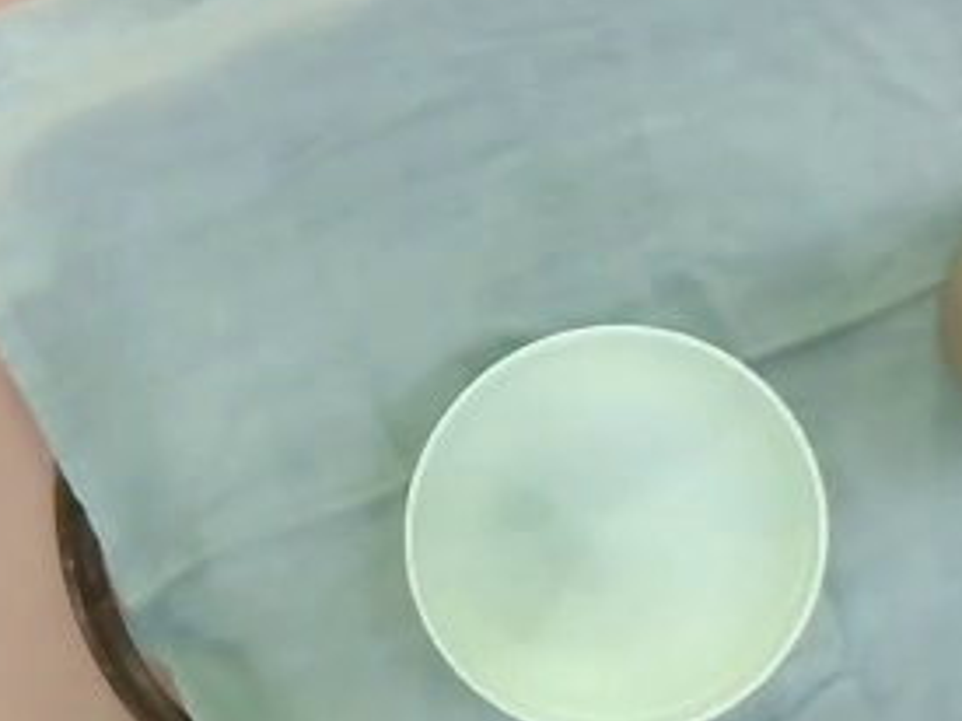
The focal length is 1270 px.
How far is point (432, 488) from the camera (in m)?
0.357
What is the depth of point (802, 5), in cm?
35.8
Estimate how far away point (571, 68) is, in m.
0.354
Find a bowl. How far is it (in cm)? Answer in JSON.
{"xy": [613, 495], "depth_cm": 35.9}
